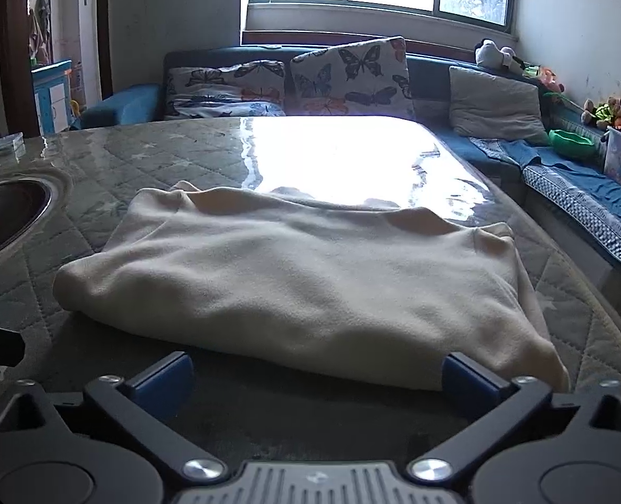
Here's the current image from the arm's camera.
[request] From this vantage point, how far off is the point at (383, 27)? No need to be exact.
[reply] Its depth is about 2403 millimetres.
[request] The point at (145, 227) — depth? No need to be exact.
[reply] 245 millimetres.
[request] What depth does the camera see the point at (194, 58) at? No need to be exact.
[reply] It's 1815 millimetres away.
